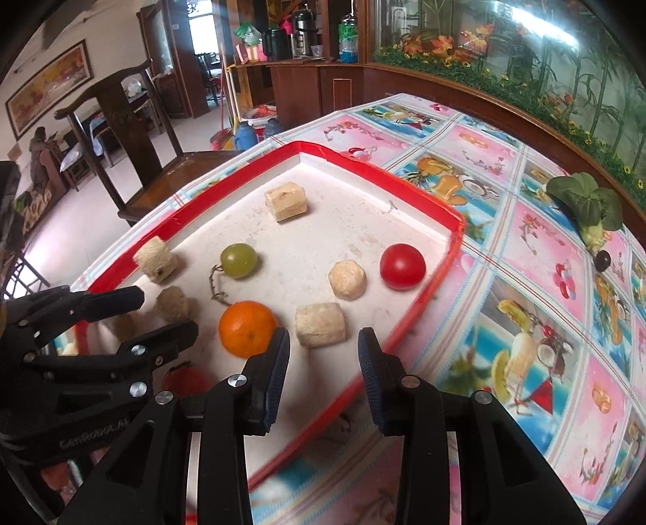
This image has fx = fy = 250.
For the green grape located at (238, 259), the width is 2.7 centimetres.
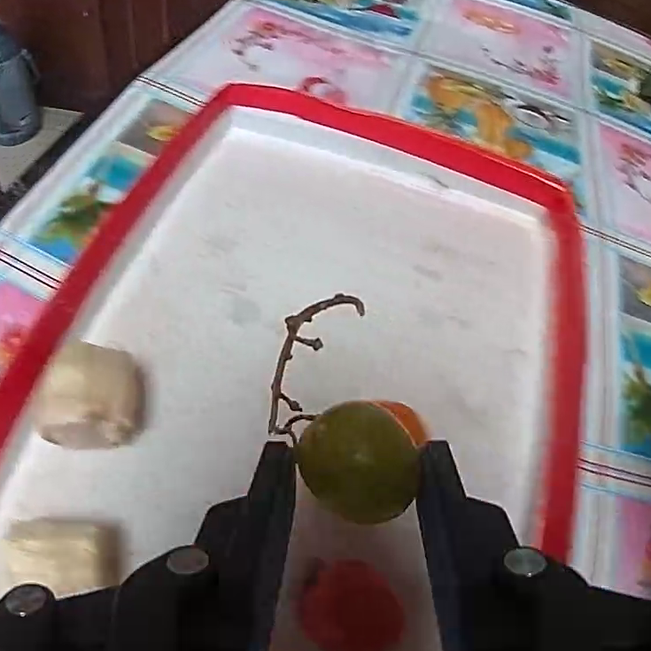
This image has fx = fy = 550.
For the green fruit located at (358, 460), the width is 2.3 centimetres.
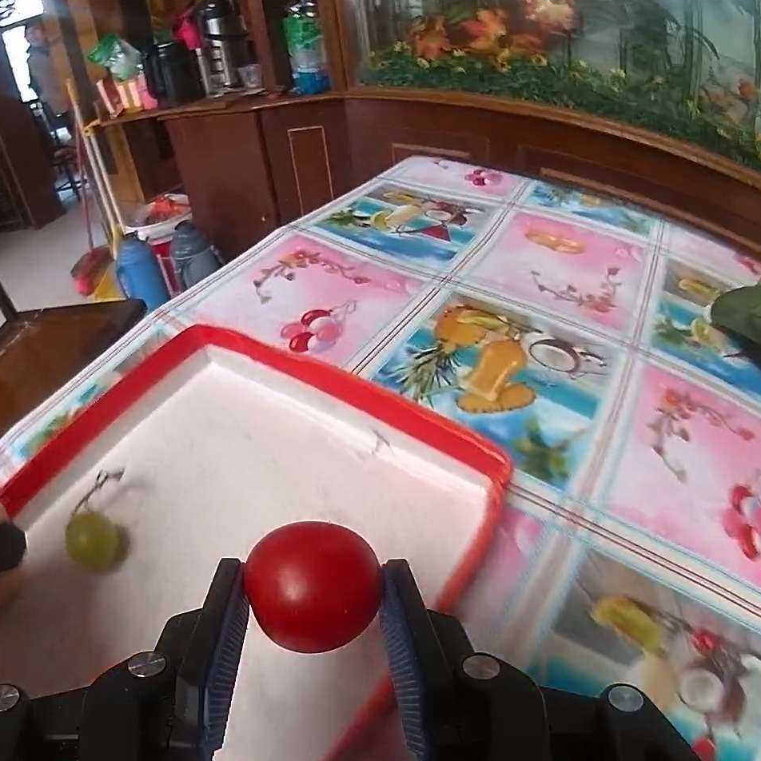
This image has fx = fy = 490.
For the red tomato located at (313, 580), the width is 3.0 centimetres.
